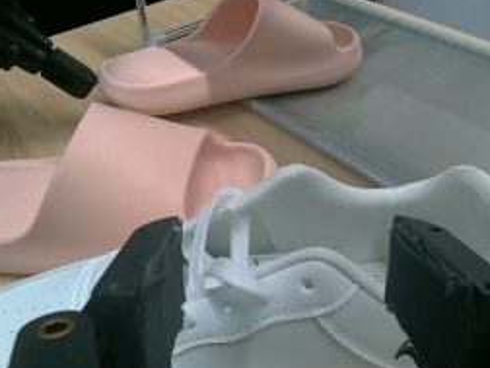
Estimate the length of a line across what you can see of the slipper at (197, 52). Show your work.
Physical span ≈ 24.6 cm
Opposite edges: (99, 70), (346, 26)
Span in the image = √((346 - 99)² + (70 - 26)²) = 251 px
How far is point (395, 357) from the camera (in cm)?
16.7
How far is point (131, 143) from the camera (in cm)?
25.6
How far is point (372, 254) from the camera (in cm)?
23.6
